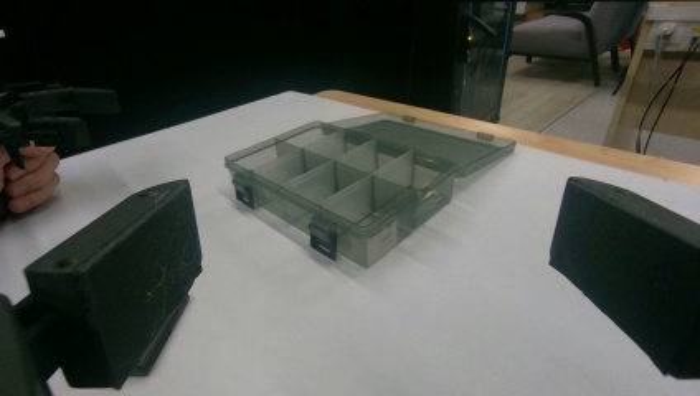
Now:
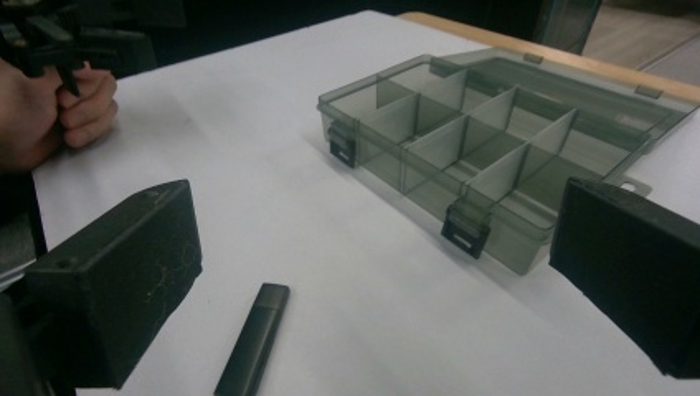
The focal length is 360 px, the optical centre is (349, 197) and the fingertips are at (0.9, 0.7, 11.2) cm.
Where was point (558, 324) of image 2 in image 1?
[386, 295]
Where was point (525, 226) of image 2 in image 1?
[353, 227]
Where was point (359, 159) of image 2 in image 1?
[258, 201]
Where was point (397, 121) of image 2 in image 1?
[288, 170]
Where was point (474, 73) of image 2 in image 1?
[351, 131]
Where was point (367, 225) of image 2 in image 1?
[258, 247]
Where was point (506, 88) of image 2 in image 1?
[368, 139]
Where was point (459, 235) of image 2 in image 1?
[322, 244]
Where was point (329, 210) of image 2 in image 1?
[230, 240]
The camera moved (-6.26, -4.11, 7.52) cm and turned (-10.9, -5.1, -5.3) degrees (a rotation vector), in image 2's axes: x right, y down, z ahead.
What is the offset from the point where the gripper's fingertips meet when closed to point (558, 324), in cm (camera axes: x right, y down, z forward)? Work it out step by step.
Match in image 1: (386, 295)
Lens distortion: small
Corrected for the turn = (386, 295) rotated by (10.9, 5.1, 5.3) degrees = (411, 229)
Shift in x = 411 − 558 = -147 px
Pixels from centre = 411 − 349 = 62 px
Depth = (focal length × move right − pixels from centre × move ahead) / shift = (360 × (-6.26) − 62 × 7.52) / (-147) = (-2253.6 − 466.24) / (-147) = -2719.84 / (-147) = 18.5 cm
Right of the camera ≈ 10.9 cm
Down from the camera ≈ 6.6 cm
From the fingertips = (right, down, depth) − fingertips = (10.9, 6.6, 18.5) − (0.9, 0.7, 11.2) = (10.0, 5.9, 7.3) cm
Between the fingers? no
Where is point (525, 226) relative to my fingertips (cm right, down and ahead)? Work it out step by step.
Match in image 1: (353, 227)
Lens distortion: small
Corrected for the turn = (353, 227) rotated by (10.9, 5.1, 5.3) degrees = (386, 160)
Shift in x = 386 − 525 = -139 px
Pixels from centre = 386 − 349 = 37 px
Depth = (focal length × move right − pixels from centre × move ahead) / shift = (360 × (-6.26) − 37 × 7.52) / (-139) = (-2253.6 − 278.24) / (-139) = -2531.84 / (-139) = 18.2 cm
Right of the camera = (x − centre x) × depth / focal length = (525 − 349) × 18.2 / 360 = 8.9 cm
Down from the camera = (y − centre y) × depth / focal length = (226 − 197) × 18.2 / 360 = 1.5 cm
From the fingertips = (right, down, depth) − fingertips = (8.9, 1.5, 18.2) − (0.9, 0.7, 11.2) = (8.0, 0.8, 7.0) cm
Between the fingers? no
